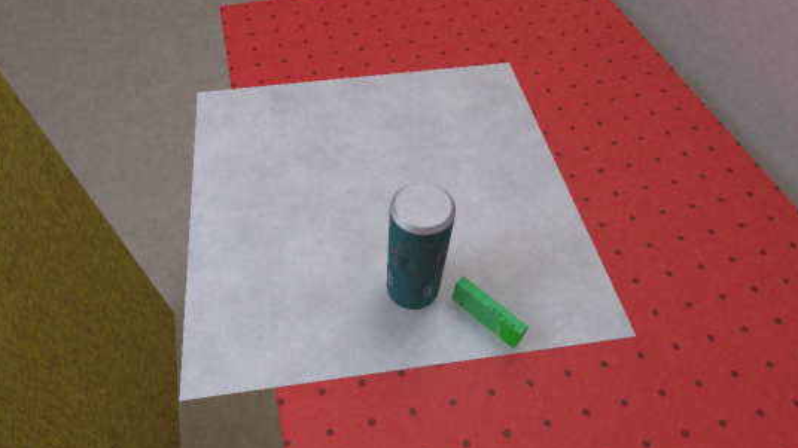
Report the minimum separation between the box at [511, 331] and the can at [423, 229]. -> about 0.014 m
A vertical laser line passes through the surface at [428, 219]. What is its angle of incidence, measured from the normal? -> about 2 degrees
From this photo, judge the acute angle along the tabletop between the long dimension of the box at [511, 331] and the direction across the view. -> about 43 degrees
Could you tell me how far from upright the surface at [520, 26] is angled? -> about 90 degrees
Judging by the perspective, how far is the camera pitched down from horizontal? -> about 53 degrees
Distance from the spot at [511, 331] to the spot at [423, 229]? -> about 0.142 m
